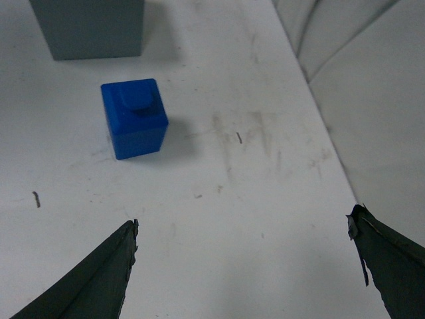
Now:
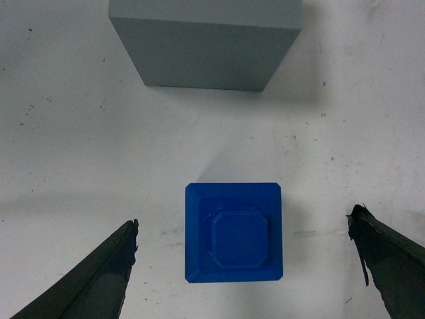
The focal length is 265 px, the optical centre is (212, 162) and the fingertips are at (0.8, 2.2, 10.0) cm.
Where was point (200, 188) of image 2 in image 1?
[109, 85]
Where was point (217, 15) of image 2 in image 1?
out of view
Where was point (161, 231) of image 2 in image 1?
[91, 153]
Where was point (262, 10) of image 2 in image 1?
out of view
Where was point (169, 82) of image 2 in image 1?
[73, 55]
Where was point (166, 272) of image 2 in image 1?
[102, 179]
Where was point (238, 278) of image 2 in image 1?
[141, 127]
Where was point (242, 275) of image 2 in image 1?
[144, 122]
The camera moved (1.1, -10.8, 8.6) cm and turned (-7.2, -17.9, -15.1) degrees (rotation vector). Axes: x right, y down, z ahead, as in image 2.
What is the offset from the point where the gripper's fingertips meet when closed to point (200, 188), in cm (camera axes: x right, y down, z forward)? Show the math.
Same point in image 1: (109, 85)
Lens distortion: small
With the camera's turn undone = (109, 85) rotated by (7.2, 17.9, 15.1) degrees = (220, 39)
Parallax in y = 39 - 188 = -149 px
Pixels from centre = 39 - 162 = -123 px
Depth = (focal length · move down - pixels from centre · move ahead) / parallax = (265 · (-10.8) - (-123) · 8.6) / (-149) = (-2862 - (-1057.8)) / (-149) = -1804.2 / (-149) = 12.1 cm
Right of the camera = (x - centre x) · depth / focal length = (200 - 212) · 12.1 / 265 = -0.5 cm
Down from the camera = (y - centre y) · depth / focal length = (188 - 162) · 12.1 / 265 = 1.2 cm
From the fingertips = (right, down, depth) - fingertips = (-0.5, 1.2, 12.1) - (0.8, 2.2, 10.0) = (-1.3, -1.0, 2.1) cm
Between the fingers? no
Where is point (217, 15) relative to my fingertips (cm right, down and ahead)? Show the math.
Same point in image 1: out of view, so can't triangulate
Depth by eye ≈ 12.0 cm
Right of the camera = (x - centre x) · depth / focal length = (217 - 212) · 12.0 / 265 = 0.2 cm
Down from the camera = (y - centre y) · depth / focal length = (15 - 162) · 12.0 / 265 = -6.7 cm
From the fingertips = (right, down, depth) - fingertips = (0.2, -6.7, 12.0) - (0.8, 2.2, 10.0) = (-0.6, -8.9, 2.0) cm
Between the fingers? no
